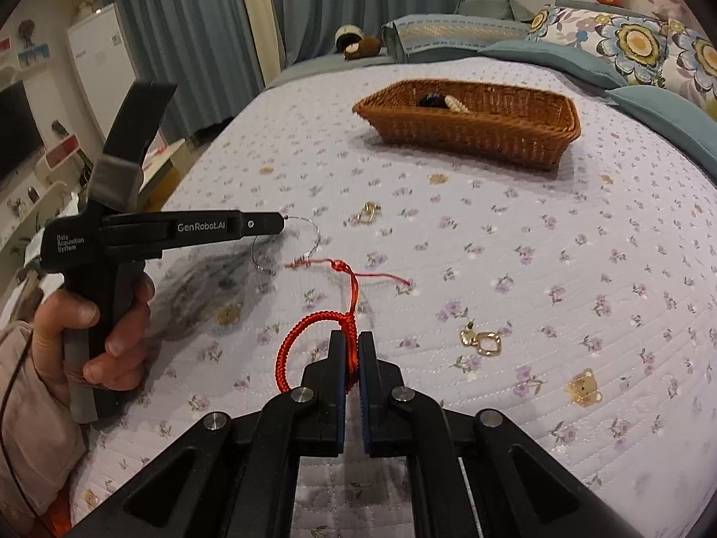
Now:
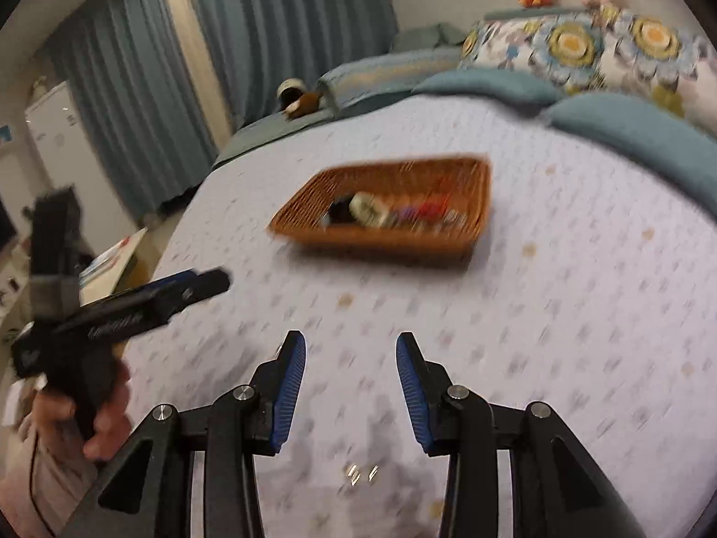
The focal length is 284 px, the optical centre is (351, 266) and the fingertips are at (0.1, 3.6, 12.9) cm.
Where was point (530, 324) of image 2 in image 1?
[620, 228]
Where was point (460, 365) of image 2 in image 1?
[569, 243]
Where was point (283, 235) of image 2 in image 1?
[364, 121]
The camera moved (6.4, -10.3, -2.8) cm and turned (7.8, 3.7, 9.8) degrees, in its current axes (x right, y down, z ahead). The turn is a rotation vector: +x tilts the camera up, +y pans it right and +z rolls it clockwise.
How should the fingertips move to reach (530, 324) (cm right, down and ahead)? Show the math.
Match in image 1: (620, 228)
Lens distortion: too large to triangulate
Estimated depth ≈ 21.8 cm
Right of the camera ≈ 16.3 cm
Down from the camera ≈ 5.3 cm
From the fingertips = (right, down, depth) - fingertips = (16.3, 5.3, 21.8) - (0.1, 3.6, 12.9) = (16.2, 1.7, 8.9) cm
Is that point where the fingertips would close? no
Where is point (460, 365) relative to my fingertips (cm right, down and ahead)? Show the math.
Match in image 1: (569, 243)
Lens distortion: too large to triangulate
Estimated depth ≈ 21.5 cm
Right of the camera ≈ 9.2 cm
Down from the camera ≈ 8.3 cm
From the fingertips = (right, down, depth) - fingertips = (9.2, 8.3, 21.5) - (0.1, 3.6, 12.9) = (9.1, 4.7, 8.6) cm
Is that point where the fingertips would close? no
